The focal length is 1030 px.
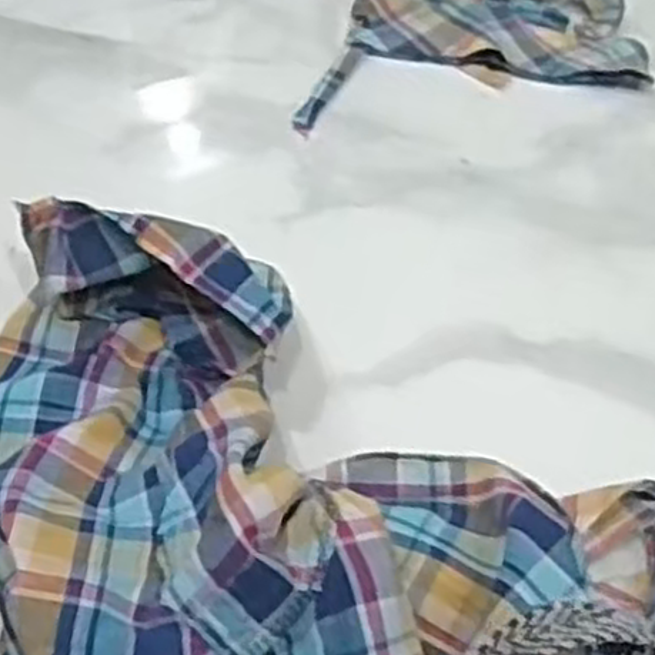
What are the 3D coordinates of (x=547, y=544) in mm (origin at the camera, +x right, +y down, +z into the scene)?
(90, 89, 426)

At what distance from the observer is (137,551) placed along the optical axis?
0.387 metres

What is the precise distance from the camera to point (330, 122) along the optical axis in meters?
0.661

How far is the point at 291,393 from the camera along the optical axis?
519 mm

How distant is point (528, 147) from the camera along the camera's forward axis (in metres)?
0.675

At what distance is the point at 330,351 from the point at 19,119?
0.238m

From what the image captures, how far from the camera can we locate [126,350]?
1.665 ft

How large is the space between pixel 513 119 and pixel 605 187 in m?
0.081

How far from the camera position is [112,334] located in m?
0.508

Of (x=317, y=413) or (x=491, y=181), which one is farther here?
(x=491, y=181)

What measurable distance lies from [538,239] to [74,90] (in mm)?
292

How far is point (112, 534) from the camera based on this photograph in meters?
0.391

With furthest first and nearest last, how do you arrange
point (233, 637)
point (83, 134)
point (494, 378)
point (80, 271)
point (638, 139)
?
point (638, 139) → point (83, 134) → point (494, 378) → point (80, 271) → point (233, 637)

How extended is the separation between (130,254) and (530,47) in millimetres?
355

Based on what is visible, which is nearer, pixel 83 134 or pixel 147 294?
pixel 147 294

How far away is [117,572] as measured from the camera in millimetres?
375

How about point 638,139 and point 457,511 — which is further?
point 638,139

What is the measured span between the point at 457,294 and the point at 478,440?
0.095 m

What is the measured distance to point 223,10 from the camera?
71.2 centimetres

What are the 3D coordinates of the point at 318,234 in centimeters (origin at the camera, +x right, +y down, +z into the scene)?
(-0.5, -5.2, 59.1)

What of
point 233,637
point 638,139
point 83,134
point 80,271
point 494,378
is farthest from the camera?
point 638,139

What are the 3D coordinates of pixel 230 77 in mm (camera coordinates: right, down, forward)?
(-62, -157, 666)

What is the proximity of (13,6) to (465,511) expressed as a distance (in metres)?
0.453
